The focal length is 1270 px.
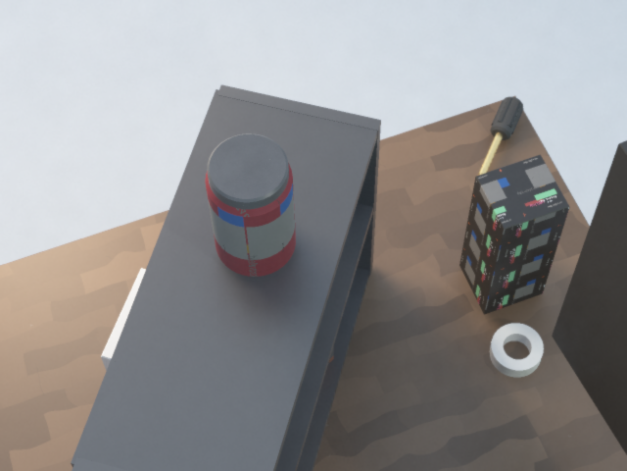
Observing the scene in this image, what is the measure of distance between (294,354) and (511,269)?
36.2 cm

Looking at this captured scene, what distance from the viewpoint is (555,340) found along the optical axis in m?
1.319

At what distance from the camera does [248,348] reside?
1.118 m

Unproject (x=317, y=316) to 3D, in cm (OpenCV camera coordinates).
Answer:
(0.4, 7.2, 113.3)

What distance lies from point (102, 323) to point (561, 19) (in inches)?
56.72

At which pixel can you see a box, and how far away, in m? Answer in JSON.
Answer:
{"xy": [512, 233], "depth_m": 1.308}

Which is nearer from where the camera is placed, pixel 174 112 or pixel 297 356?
pixel 297 356

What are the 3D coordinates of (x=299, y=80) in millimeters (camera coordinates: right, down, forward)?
(-28, -304, 2507)

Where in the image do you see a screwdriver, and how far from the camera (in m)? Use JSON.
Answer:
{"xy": [503, 127], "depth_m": 1.560}

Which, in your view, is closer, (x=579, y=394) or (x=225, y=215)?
(x=225, y=215)

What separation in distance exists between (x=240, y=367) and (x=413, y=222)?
0.474 metres

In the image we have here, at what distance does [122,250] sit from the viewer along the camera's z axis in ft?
4.961

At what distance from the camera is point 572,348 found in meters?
1.284

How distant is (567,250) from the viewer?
1.504 m

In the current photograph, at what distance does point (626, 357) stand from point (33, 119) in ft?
5.187

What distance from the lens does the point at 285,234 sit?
3.640 feet

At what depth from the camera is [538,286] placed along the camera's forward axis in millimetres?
1451

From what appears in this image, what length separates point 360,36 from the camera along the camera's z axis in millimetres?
2559

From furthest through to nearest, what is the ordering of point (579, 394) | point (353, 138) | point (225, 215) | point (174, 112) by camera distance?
point (174, 112), point (579, 394), point (353, 138), point (225, 215)
